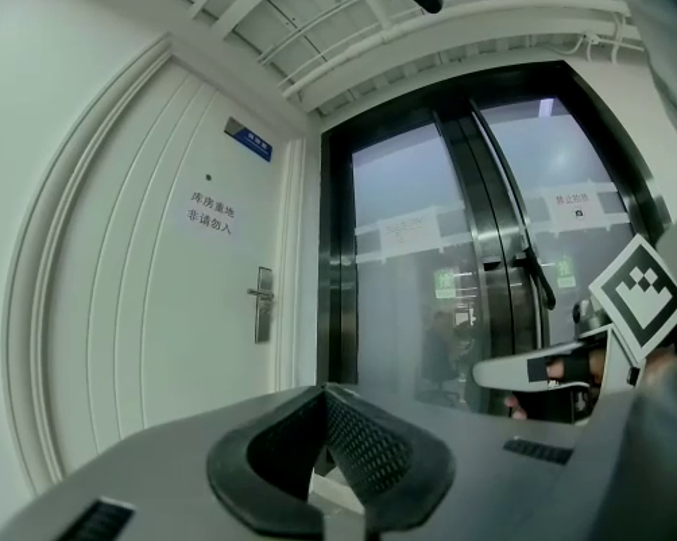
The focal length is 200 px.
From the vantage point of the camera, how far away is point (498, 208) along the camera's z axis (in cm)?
82.4

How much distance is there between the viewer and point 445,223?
3.160 ft

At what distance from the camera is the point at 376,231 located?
1.173 meters

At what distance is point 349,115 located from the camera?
1.366 m

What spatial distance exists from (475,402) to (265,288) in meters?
1.053

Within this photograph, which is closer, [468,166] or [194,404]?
[194,404]

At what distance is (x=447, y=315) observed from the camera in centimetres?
86.9

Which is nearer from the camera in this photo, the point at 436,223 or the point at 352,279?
the point at 436,223

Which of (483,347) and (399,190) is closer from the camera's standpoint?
(483,347)

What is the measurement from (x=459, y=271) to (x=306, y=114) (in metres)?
1.471

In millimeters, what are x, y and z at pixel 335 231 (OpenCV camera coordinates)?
(-19, -245, 1263)

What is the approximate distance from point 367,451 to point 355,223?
125.5cm

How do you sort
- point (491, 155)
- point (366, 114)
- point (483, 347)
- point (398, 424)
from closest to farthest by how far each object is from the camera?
point (398, 424)
point (483, 347)
point (491, 155)
point (366, 114)

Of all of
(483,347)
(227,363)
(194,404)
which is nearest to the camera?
(194,404)

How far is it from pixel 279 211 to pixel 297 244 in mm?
199

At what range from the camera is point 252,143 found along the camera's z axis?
892 millimetres

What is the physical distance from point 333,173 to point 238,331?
119.4 centimetres

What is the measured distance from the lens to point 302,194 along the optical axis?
3.652ft

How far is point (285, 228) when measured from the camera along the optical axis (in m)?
0.980

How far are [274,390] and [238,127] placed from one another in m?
1.250

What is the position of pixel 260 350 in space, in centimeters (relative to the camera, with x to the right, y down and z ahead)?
(-32.7, 33.7, 78.5)

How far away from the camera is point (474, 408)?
2.250 feet

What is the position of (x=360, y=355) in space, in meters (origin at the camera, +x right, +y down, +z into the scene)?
(0.127, 0.462, 1.053)
